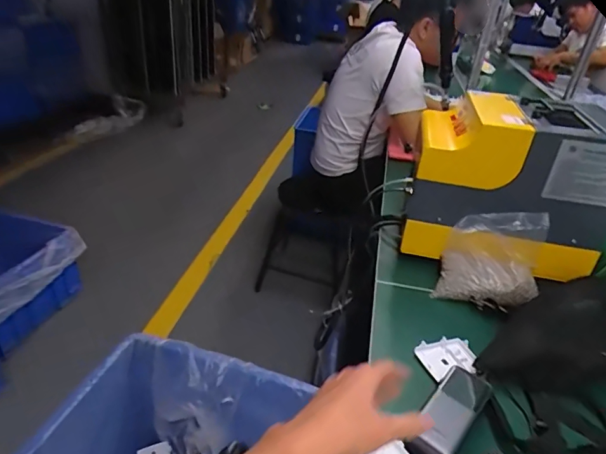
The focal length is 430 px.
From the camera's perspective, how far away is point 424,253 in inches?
31.84

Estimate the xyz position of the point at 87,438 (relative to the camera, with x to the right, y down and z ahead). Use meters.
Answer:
(-0.402, 0.395, 0.798)

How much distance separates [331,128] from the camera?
134.2cm

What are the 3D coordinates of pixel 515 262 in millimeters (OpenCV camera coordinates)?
(358, 59, 736)

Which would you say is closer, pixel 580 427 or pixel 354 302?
pixel 580 427

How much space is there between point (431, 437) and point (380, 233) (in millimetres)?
492

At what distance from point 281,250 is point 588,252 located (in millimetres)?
1152

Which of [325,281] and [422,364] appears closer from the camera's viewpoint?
[422,364]

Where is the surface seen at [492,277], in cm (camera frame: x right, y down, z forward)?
(30.6, 8.1, 70.4)

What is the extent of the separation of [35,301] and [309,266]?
97.4 centimetres

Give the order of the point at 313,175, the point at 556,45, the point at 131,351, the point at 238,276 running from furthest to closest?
the point at 556,45 → the point at 238,276 → the point at 313,175 → the point at 131,351

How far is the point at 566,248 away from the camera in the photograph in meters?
0.733

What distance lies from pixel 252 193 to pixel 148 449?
67.66 inches

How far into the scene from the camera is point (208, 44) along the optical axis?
2580 millimetres

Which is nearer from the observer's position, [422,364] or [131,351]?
[422,364]

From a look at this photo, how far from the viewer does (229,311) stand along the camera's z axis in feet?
5.827

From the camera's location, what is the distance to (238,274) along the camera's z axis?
177.6cm

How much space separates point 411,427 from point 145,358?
1.897 ft

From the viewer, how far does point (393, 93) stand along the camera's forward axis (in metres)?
1.144

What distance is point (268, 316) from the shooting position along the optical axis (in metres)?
1.807

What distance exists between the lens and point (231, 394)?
0.762 m

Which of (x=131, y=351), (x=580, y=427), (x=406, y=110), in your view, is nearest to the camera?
(x=580, y=427)

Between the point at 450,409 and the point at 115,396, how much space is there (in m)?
0.614
